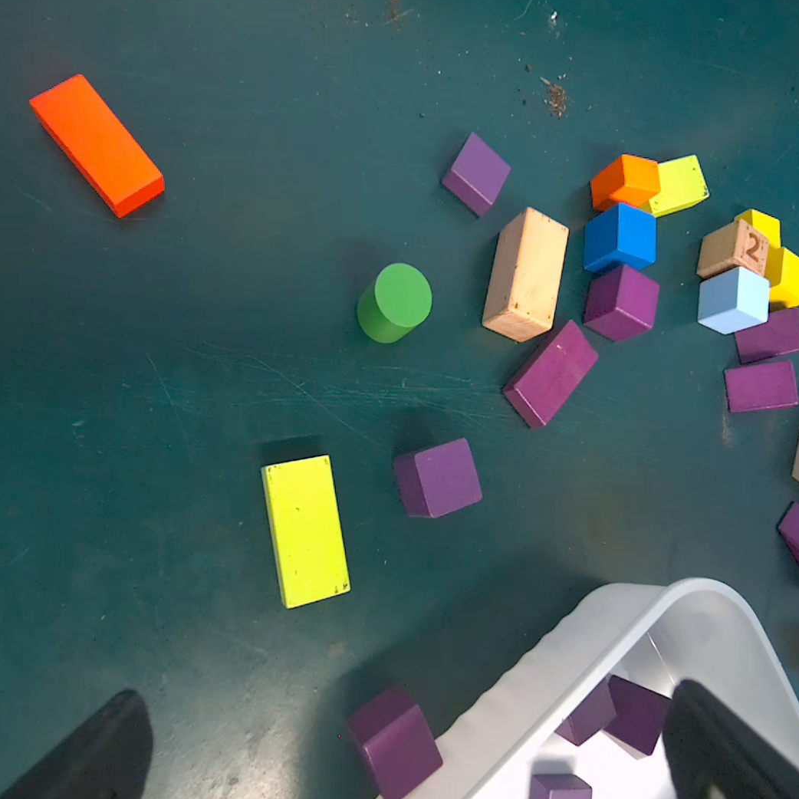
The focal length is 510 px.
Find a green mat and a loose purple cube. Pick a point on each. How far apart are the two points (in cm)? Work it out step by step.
Green mat: pixel (158, 383), depth ≈ 22.8 cm
Loose purple cube: pixel (437, 476), depth ≈ 24.1 cm
Difference in the image plane ≈ 13.1 cm
Depth difference = 24.1 − 22.8 = 1.3 cm
Distance = √(difference in the image plane² + depth difference²) = √(13.1² + 1.3²) = 13.2 cm
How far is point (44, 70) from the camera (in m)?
0.23
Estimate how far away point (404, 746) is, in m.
0.22
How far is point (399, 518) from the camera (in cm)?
26.2
